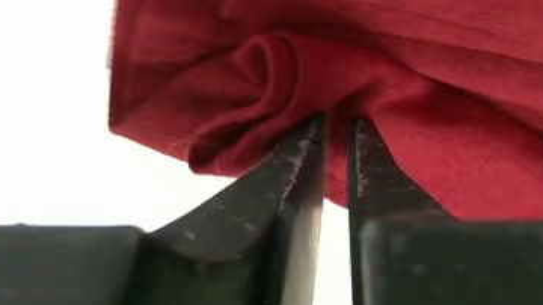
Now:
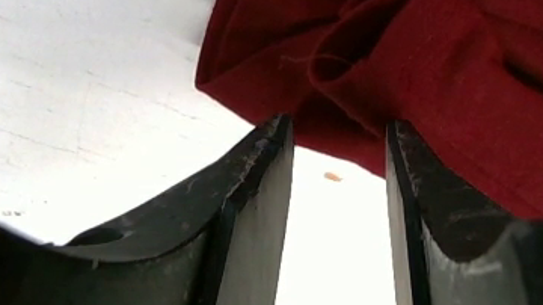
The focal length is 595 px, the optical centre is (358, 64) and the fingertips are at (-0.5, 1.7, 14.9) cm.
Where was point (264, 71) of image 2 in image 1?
[170, 108]
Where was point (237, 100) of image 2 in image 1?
[153, 134]
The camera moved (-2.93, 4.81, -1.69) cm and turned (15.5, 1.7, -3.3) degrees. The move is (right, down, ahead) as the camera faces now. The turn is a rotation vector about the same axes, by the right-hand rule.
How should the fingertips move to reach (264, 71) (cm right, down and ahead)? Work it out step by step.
Match in image 1: (170, 108)
Lens distortion: small
Without the rotation = (170, 108) rotated by (-15.5, -1.7, 3.3) degrees = (132, 266)
Shift in y = 266 - 71 = 195 px
Pixels from centre = 266 - 64 = 202 px
Depth = (focal length × move down - pixels from centre × move ahead) / shift = (595 × 4.81 - 202 × (-1.69)) / 195 = (2861.95 - (-341.38)) / 195 = 3203.33 / 195 = 16.4 cm
Right of the camera = (x - centre x) × depth / focal length = (264 - 358) × 16.4 / 595 = -2.6 cm
Down from the camera = (y - centre y) × depth / focal length = (71 - 64) × 16.4 / 595 = 0.2 cm
From the fingertips = (right, down, depth) - fingertips = (-2.6, 0.2, 16.4) - (-0.5, 1.7, 14.9) = (-2.1, -1.5, 1.5) cm
Between the fingers? no
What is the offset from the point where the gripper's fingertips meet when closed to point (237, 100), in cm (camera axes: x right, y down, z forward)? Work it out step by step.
Match in image 1: (153, 134)
Lens distortion: small
Without the rotation = (153, 134) rotated by (-15.5, -1.7, 3.3) degrees = (109, 295)
Shift in y = 295 - 100 = 195 px
Pixels from centre = 295 - 64 = 231 px
Depth = (focal length × move down - pixels from centre × move ahead) / shift = (595 × 4.81 - 231 × (-1.69)) / 195 = (2861.95 - (-390.39)) / 195 = 3252.34 / 195 = 16.7 cm
Right of the camera = (x - centre x) × depth / focal length = (237 - 358) × 16.7 / 595 = -3.4 cm
Down from the camera = (y - centre y) × depth / focal length = (100 - 64) × 16.7 / 595 = 1.0 cm
From the fingertips = (right, down, depth) - fingertips = (-3.4, 1.0, 16.7) - (-0.5, 1.7, 14.9) = (-2.9, -0.7, 1.8) cm
Between the fingers? no
